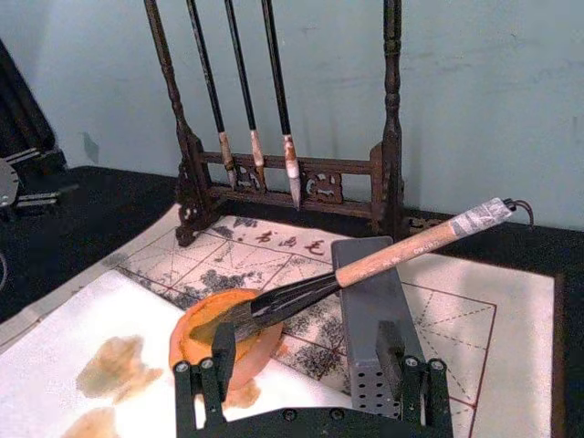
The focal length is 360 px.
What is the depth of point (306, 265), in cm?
38.5
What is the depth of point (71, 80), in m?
0.739
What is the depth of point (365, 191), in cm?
48.3
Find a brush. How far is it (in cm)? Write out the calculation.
Location: (275, 306)
Edge pixels: (199, 340), (509, 200)
Apparent size = √((509 - 199)² + (340 - 200)²) = 340 px
True size ≈ 23.9 cm
Depth = focal length · true size / apparent size = 360 · 23.9 / 340 = 25.3 cm
